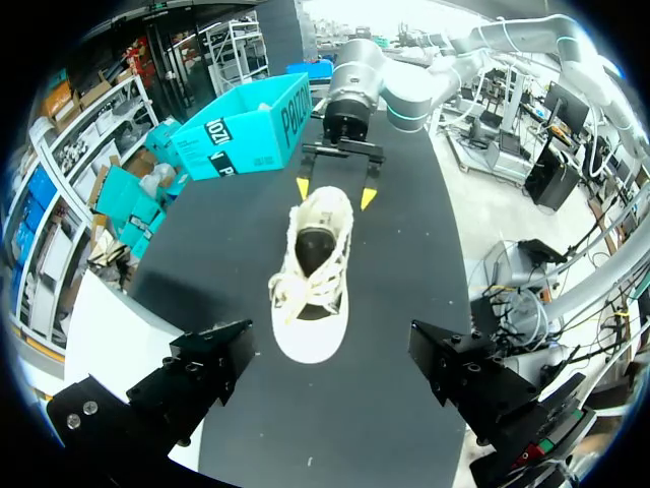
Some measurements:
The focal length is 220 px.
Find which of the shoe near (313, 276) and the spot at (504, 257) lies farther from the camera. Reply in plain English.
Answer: In this photo, of the shoe near (313, 276) and the spot at (504, 257), the more distant one is the spot at (504, 257).
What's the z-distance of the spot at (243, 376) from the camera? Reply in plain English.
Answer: The z-distance from the camera to the spot at (243, 376) is 24.4 cm.
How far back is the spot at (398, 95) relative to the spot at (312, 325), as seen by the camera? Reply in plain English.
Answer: The spot at (398, 95) is farther from the camera than the spot at (312, 325) by 9.3 cm.
